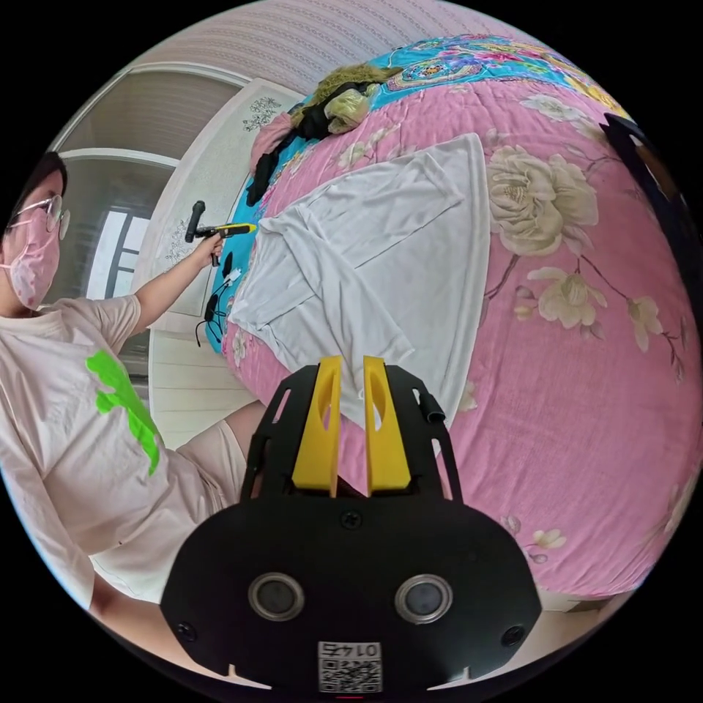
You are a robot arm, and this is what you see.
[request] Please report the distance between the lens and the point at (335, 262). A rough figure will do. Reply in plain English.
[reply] I'd say 0.33 metres.
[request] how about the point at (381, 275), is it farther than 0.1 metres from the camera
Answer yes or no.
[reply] Yes.
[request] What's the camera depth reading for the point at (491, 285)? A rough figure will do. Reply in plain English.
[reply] It's roughly 0.18 metres from the lens.
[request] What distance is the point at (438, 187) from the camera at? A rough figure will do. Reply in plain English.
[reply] Somewhere near 0.20 metres.
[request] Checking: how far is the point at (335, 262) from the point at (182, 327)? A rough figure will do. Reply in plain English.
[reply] 1.13 metres or so.
